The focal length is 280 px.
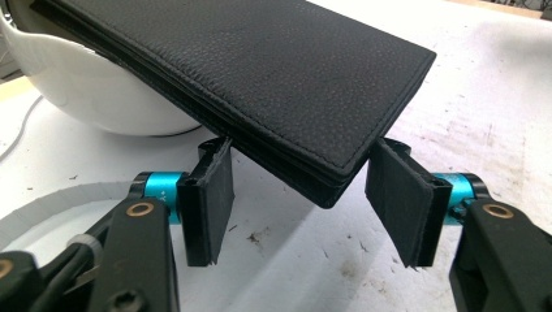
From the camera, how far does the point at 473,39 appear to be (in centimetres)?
33.9

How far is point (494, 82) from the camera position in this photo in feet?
0.889

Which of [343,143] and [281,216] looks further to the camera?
[281,216]

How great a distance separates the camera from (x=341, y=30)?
158 millimetres

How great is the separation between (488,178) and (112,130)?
0.237m

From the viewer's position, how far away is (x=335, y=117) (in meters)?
0.096

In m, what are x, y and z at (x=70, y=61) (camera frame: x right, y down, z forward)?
(-0.088, -0.041, 0.121)

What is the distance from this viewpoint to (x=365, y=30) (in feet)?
0.528

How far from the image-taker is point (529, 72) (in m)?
0.287

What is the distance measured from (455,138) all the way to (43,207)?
27.3 cm

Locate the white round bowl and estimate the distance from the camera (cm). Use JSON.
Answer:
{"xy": [98, 98], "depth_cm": 13.5}

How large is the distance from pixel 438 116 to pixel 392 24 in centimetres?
19.5

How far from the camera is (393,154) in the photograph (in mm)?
87

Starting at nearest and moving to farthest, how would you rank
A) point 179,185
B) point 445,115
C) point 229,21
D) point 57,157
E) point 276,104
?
point 179,185
point 276,104
point 229,21
point 57,157
point 445,115

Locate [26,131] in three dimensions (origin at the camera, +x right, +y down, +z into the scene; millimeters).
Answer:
(-171, -17, 193)

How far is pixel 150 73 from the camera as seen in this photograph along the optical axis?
0.123 m

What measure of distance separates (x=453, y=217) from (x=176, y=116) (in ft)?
0.442

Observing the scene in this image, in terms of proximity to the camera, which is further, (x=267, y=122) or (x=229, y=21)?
(x=229, y=21)
